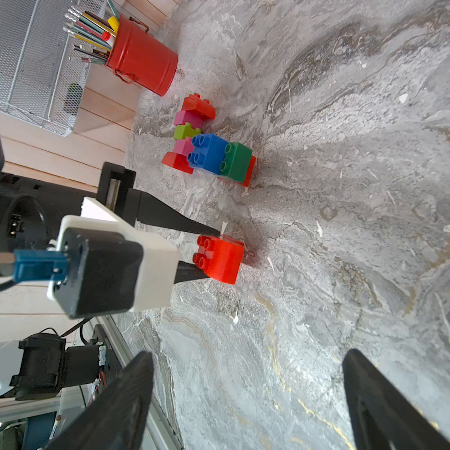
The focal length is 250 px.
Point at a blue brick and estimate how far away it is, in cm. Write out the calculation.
Pixel: (205, 158)
Opposite edges: (202, 168), (212, 134)
Apparent size = √((212 - 202)² + (168 - 134)²) = 35 px
True size ≈ 3.2 cm
Depth = focal length × true size / apparent size = 250 × 3.2 / 35 = 22.9 cm
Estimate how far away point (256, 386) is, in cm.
21.6
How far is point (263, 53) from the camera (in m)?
0.30
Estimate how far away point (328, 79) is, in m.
0.22
